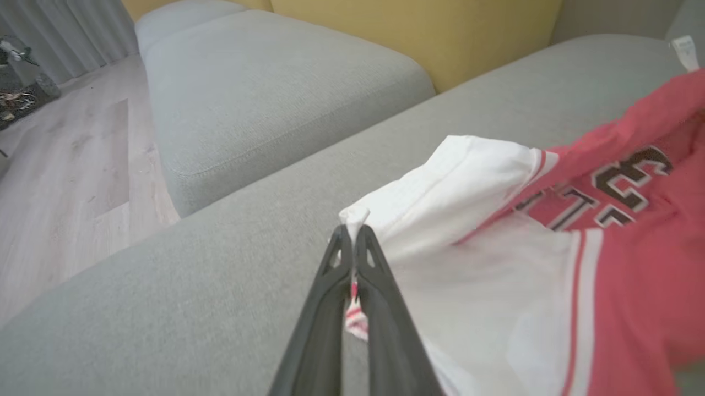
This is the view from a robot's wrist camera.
Subtracting the depth of the surface at <291, 226> from that of the pale wooden floor @ <66, 165> gives 967 millimeters.
The estimated depth of the surface at <511, 297> from the camera is 168 millimeters.
The surface at <422, 277> has a depth from the camera of 187 millimeters.
The depth of the surface at <610, 222> is 186 millimeters.
Comparing the surface at <241, 362> with the surface at <599, 96>, the nearer to the camera is the surface at <241, 362>.
